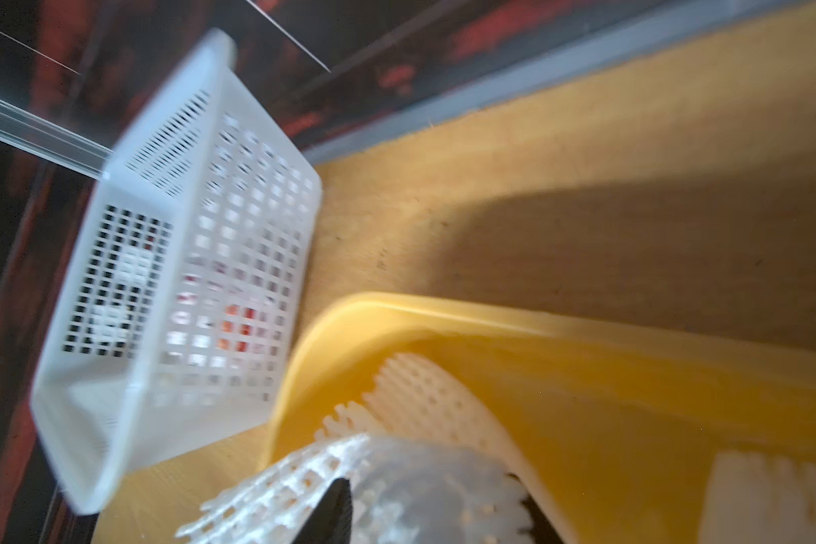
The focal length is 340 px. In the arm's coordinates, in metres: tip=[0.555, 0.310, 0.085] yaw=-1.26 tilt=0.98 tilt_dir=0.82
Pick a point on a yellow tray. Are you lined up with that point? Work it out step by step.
Yellow tray: pixel (620, 406)
Going straight down, the gripper lands at: (515, 472)
Error right in the image ≈ 0.046 m
Error up in the image ≈ 0.025 m
Image right, in the arm's axes = (cos(yaw), sin(yaw)) = (cos(-1.26), sin(-1.26)) = (0.306, -0.952)
Image up, in the arm's axes = (-sin(yaw), cos(yaw)) = (0.952, 0.306)
Move = error right × image right + error up × image up = 0.046 × (0.306, -0.952) + 0.025 × (0.952, 0.306) = (0.038, -0.036) m
Target = tip + move = (0.555, 0.310) + (0.038, -0.036) = (0.593, 0.274) m
Length of the move = √(0.038² + (-0.036)²) = 0.052 m
Lined up (within 0.02 m)? 0.052 ≥ 0.02, so no
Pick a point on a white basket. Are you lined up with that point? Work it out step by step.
White basket: pixel (161, 365)
Going straight down, the gripper lands at: (515, 472)
Error right in the image ≈ -0.144 m
Error up in the image ≈ 0.044 m
Image right, in the arm's axes = (cos(yaw), sin(yaw)) = (cos(-1.26), sin(-1.26)) = (0.306, -0.952)
Image up, in the arm's axes = (-sin(yaw), cos(yaw)) = (0.952, 0.306)
Move = error right × image right + error up × image up = -0.144 × (0.306, -0.952) + 0.044 × (0.952, 0.306) = (-0.002, 0.151) m
Target = tip + move = (0.555, 0.310) + (-0.002, 0.151) = (0.553, 0.461) m
Length of the move = √((-0.002)² + 0.151²) = 0.151 m
Lined up (within 0.02 m)? 0.151 ≥ 0.02, so no
